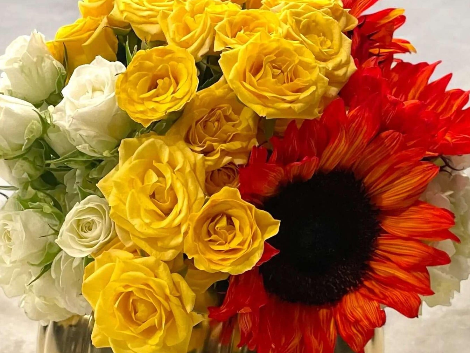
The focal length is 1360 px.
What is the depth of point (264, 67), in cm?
61.1
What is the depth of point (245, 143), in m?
0.62
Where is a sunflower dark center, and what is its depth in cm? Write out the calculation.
Position in the image: (321, 239)
Opposite edges: (297, 301), (345, 172)
Size in the image = sqrt((345 - 297)^2 + (301 - 172)^2) = 138 px
Actual size ≈ 6.3 cm
Depth = focal length * actual size / size in the image = 1360 * 6.3 / 138 = 62.1 cm
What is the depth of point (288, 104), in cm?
60.6
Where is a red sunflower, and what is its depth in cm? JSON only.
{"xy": [334, 238], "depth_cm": 62.8}
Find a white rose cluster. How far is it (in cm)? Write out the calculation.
Position in the image: (42, 174)
Opposite edges: (42, 35), (46, 319)
Size in the image = sqrt((46 - 42)^2 + (319 - 35)^2) = 284 px
Actual size ≈ 13.5 cm
Depth = focal length * actual size / size in the image = 1360 * 13.5 / 284 = 64.6 cm
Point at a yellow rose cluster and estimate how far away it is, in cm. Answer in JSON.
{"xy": [194, 134], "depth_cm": 61.8}
